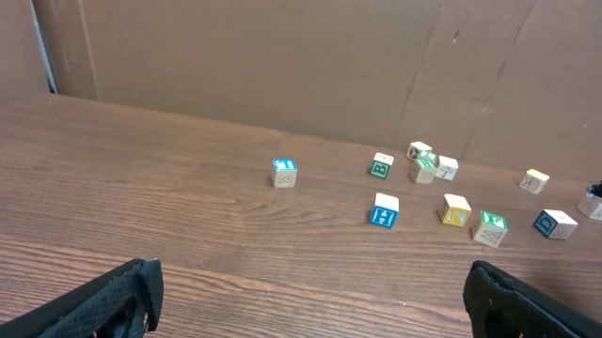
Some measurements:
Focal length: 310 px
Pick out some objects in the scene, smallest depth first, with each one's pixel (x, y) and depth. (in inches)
- white letter block: [491, 228]; 15.2 in
- white letter block: [385, 213]; 15.2 in
- white letter block: [454, 210]; 16.2 in
- white letter block: [551, 223]; 16.6 in
- white letter block: [284, 173]; 17.0 in
- white letter block: [382, 163]; 19.7 in
- white letter block: [420, 171]; 19.9 in
- white letter block: [448, 167]; 20.8 in
- white letter block: [533, 181]; 21.2 in
- white letter block: [415, 148]; 22.7 in

